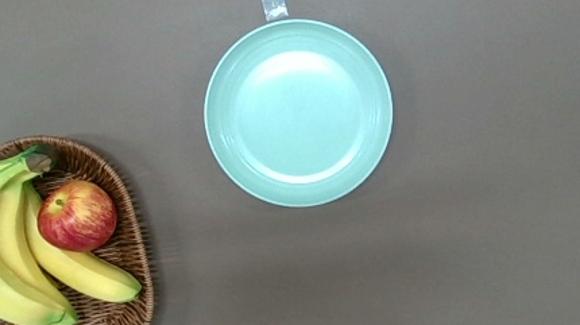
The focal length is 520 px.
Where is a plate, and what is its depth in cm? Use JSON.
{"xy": [298, 115], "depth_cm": 56.9}
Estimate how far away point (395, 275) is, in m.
0.584
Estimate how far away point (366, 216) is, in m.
0.579
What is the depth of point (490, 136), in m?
0.561
